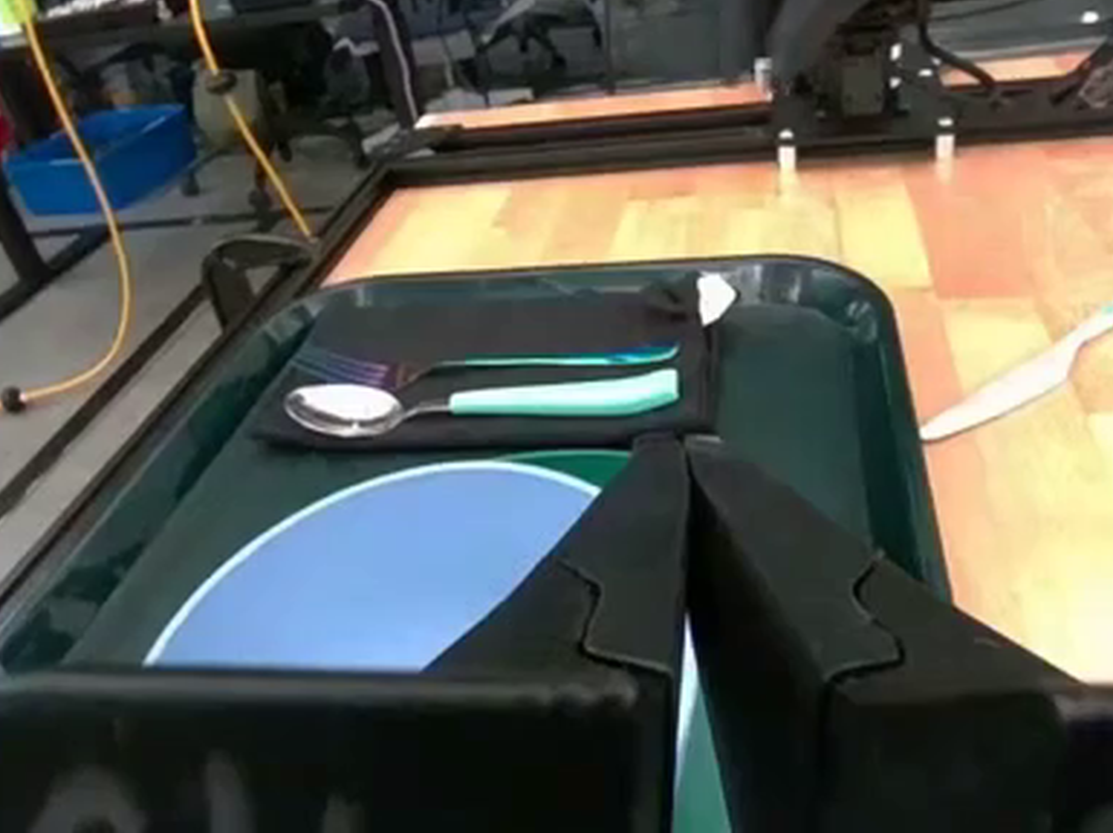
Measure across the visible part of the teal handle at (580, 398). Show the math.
Real span ≈ 11.1 cm
Edges: (458, 413), (676, 388)
Span in pixels = √((676 − 458)² + (413 − 388)²) = 219 px
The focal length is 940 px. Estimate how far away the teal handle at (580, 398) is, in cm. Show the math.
Depth = focal length × real span / span in pixels = 940 × 11.1 / 219 = 47.6 cm
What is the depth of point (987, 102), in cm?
67.1
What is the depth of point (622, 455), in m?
0.429
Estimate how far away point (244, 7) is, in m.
1.906
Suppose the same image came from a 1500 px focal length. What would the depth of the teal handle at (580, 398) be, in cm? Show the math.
Depth = focal length × real span / span in pixels = 1500 × 11.1 / 219 = 76.0 cm
